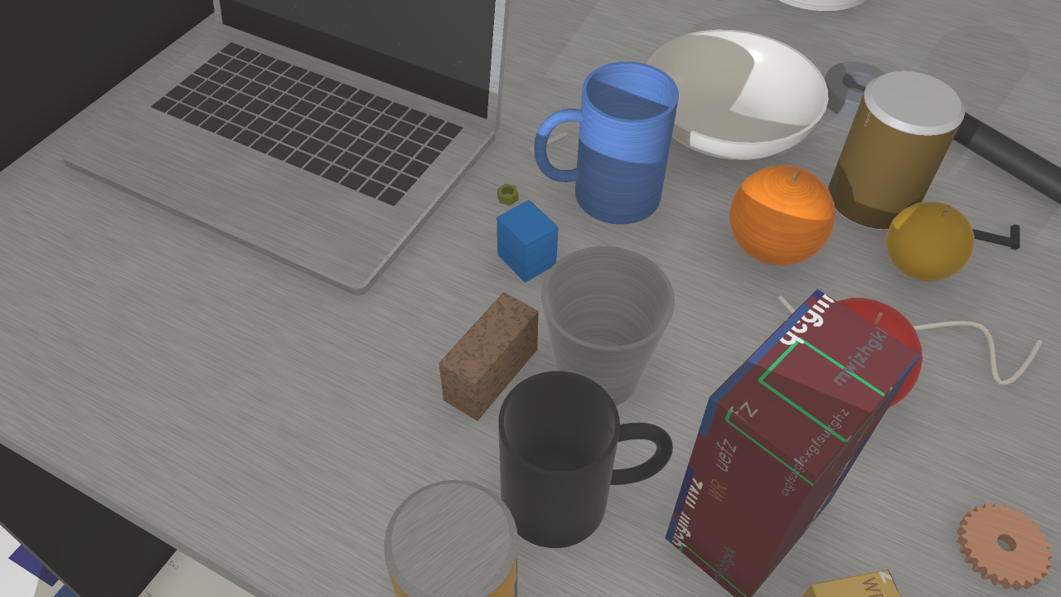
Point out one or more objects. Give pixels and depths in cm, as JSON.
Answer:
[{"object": "bowl", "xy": [741, 93], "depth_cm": 83.4}, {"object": "mug", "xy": [564, 440], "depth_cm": 58.2}]

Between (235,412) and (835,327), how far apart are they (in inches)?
15.83

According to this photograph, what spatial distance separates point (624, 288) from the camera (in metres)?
0.616

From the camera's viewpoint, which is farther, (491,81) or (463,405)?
(491,81)

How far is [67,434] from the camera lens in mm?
604

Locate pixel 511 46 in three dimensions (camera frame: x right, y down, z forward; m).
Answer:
(-0.019, -0.253, 0.886)

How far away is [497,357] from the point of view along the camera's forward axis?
1.937 feet

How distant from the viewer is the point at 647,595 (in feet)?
1.768

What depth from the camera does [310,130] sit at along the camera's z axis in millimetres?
783

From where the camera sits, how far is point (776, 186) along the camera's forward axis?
661mm

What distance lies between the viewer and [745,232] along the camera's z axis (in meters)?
0.673

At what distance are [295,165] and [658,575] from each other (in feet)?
1.480

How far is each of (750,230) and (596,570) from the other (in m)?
0.281

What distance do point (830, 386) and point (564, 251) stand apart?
315mm

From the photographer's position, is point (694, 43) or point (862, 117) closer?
point (862, 117)

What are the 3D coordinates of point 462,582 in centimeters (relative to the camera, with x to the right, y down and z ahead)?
(-3.2, 13.5, 41.8)

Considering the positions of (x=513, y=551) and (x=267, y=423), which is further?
(x=267, y=423)

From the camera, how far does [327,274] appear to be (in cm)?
68.1
